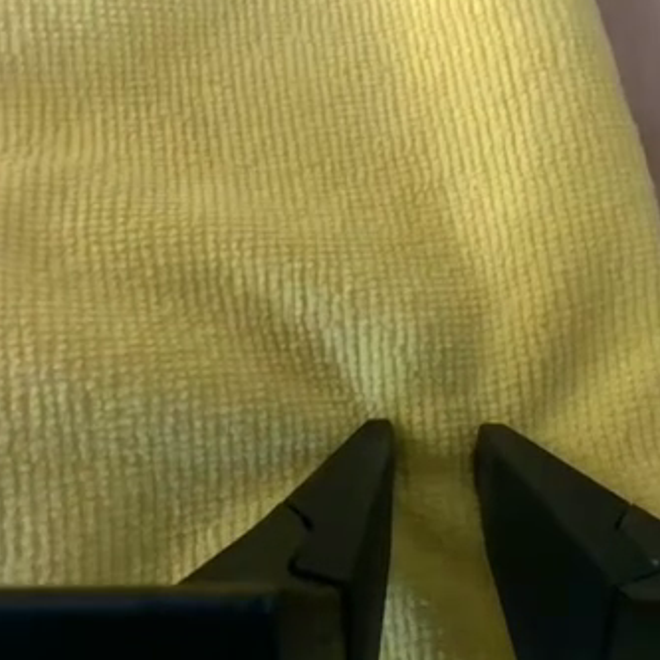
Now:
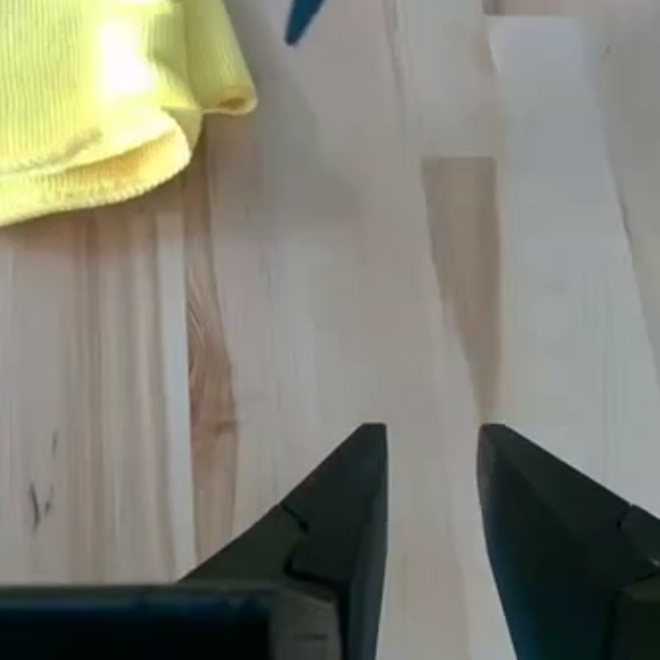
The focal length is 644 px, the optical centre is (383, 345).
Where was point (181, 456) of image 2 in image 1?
out of view
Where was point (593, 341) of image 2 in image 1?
out of view
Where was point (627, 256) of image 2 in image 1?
out of view
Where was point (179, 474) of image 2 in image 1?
out of view
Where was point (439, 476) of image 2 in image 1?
out of view
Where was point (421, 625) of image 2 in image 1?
out of view
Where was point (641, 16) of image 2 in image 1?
out of view
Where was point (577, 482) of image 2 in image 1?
on the gripper
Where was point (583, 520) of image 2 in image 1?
on the gripper
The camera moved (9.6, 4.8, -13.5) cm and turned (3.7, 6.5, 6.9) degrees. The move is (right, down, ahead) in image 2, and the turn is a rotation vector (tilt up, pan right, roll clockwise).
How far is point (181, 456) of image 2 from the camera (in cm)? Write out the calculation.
Same point in image 1: out of view, so can't triangulate
Depth by eye ≈ 21.6 cm
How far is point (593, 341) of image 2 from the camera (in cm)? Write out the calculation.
Same point in image 1: out of view, so can't triangulate
Depth by eye ≈ 24.6 cm
